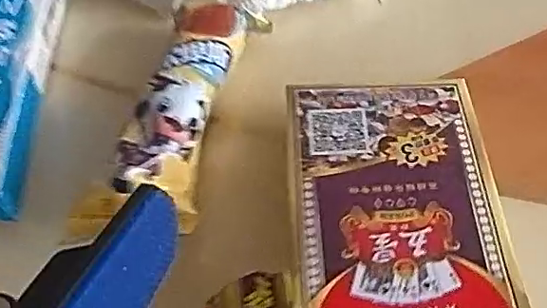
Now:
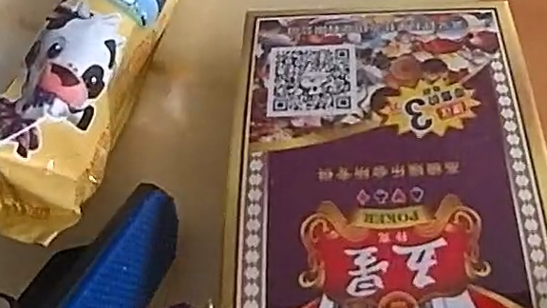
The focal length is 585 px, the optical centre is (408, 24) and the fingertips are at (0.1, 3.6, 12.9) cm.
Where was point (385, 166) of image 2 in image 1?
[391, 184]
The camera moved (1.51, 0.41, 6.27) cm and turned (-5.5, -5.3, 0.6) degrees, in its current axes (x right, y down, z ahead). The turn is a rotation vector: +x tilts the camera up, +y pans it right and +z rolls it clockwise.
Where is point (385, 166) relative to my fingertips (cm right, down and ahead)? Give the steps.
Match in image 1: (391, 184)
Lens distortion: small
Corrected for the turn = (391, 184) rotated by (5.5, 5.3, -0.6) degrees = (446, 125)
Disparity in x = 446 - 385 = 61 px
Pixels from centre = 446 - 408 = 38 px
Depth = (focal length * move right - pixels from centre * move ahead) / disparity = (585 * 1.51 - 38 * 6.27) / 61 = (883.35 - 238.26) / 61 = 645.09 / 61 = 10.6 cm
Right of the camera = (x - centre x) * depth / focal length = (385 - 408) * 10.6 / 585 = -0.4 cm
Down from the camera = (y - centre y) * depth / focal length = (166 - 24) * 10.6 / 585 = 2.6 cm
Offset = (right, down, depth) - fingertips = (-0.4, 2.6, 10.6) - (0.1, 3.6, 12.9) = (-0.5, -1.0, -2.3) cm
Between the fingers? maybe
